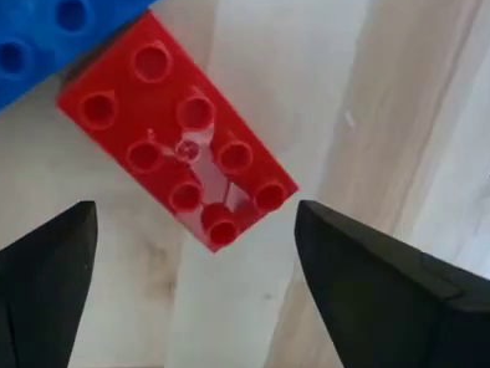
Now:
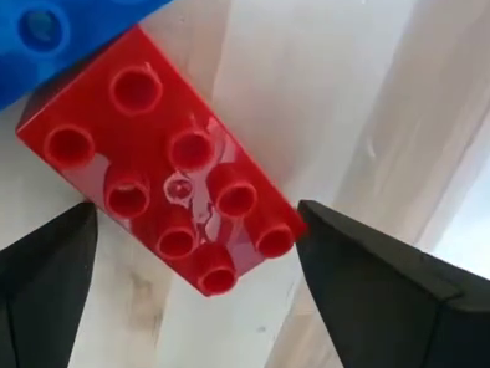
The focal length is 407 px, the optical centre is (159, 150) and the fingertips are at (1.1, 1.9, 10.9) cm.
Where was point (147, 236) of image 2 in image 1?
[160, 191]
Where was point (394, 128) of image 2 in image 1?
[370, 99]
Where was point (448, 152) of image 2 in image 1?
[420, 120]
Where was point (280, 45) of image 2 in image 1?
[261, 30]
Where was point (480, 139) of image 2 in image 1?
[446, 109]
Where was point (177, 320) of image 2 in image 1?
[189, 285]
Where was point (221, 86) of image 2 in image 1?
[216, 66]
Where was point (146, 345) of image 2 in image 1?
[162, 313]
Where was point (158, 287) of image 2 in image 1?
[171, 255]
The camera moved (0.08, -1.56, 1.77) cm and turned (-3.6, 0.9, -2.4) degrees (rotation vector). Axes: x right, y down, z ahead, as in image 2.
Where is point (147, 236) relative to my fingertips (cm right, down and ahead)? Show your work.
In image 1: (160, 191)
Lens distortion: small
Corrected for the turn = (160, 191) rotated by (3.6, -0.9, 2.4) degrees = (152, 165)
Disparity in y = 165 - 236 = -71 px
Pixels from centre = 165 - 150 = 15 px
Depth = (focal length × move down - pixels from centre × move ahead) / disparity = (407 × (-1.56) - 15 × 1.77) / (-71) = (-634.92 - 26.55) / (-71) = -661.47 / (-71) = 9.3 cm
Right of the camera = (x - centre x) × depth / focal length = (147 - 159) × 9.3 / 407 = -0.3 cm
Down from the camera = (y - centre y) × depth / focal length = (236 - 150) × 9.3 / 407 = 2.0 cm
From the fingertips = (right, down, depth) - fingertips = (-0.3, 2.0, 9.3) - (1.1, 1.9, 10.9) = (-1.4, 0.1, -1.6) cm
Would closing now pinch that exact spot? yes
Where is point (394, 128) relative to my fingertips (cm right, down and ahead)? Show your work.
In image 1: (370, 99)
Lens distortion: small
Corrected for the turn = (370, 99) rotated by (3.6, -0.9, 2.4) degrees = (366, 82)
Disparity in y = 82 - 128 = -46 px
Pixels from centre = 82 - 150 = -68 px
Depth = (focal length × move down - pixels from centre × move ahead) / disparity = (407 × (-1.56) - (-68) × 1.77) / (-46) = (-634.92 - (-120.36)) / (-46) = -514.56 / (-46) = 11.2 cm
Right of the camera = (x - centre x) × depth / focal length = (394 - 159) × 11.2 / 407 = 6.5 cm
Down from the camera = (y - centre y) × depth / focal length = (128 - 150) × 11.2 / 407 = -0.6 cm
From the fingertips = (right, down, depth) - fingertips = (6.5, -0.6, 11.2) - (1.1, 1.9, 10.9) = (5.4, -2.5, 0.3) cm
Would closing now pinch that exact spot? no
